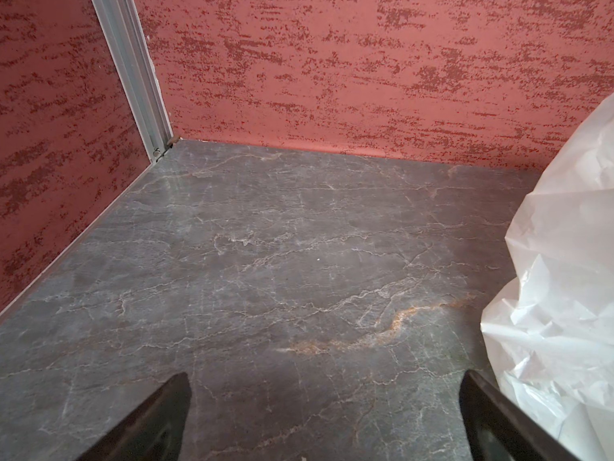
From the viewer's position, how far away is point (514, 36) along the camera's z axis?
332 millimetres

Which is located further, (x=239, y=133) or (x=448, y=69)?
(x=239, y=133)

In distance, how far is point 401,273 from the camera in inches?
10.19

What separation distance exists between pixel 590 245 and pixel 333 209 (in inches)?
8.90

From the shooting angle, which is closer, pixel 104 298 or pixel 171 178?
pixel 104 298

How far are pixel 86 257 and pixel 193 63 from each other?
0.953 ft

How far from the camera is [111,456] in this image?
66 millimetres

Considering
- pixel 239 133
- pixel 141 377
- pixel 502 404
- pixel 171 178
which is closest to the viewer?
pixel 502 404

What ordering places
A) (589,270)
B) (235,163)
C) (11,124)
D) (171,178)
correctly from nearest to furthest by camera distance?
(589,270) → (11,124) → (171,178) → (235,163)

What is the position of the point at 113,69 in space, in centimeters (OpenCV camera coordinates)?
(-26.1, -20.4, 38.6)

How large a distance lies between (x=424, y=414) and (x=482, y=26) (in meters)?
0.415

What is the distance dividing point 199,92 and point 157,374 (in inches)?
15.08

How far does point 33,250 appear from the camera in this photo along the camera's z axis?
0.305 meters

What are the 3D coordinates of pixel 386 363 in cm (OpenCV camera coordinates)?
(6.0, 9.3, 19.9)

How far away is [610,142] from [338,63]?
0.319m

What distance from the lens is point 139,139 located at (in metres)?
0.453

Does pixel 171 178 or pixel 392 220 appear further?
pixel 171 178

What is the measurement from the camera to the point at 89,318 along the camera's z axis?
0.732 feet

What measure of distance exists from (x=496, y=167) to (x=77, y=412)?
576mm

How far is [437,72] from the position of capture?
370 millimetres

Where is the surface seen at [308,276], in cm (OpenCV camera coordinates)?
(0.2, 4.0, 25.5)

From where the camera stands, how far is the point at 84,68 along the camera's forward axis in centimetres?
34.3

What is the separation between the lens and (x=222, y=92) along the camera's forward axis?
42.8 cm
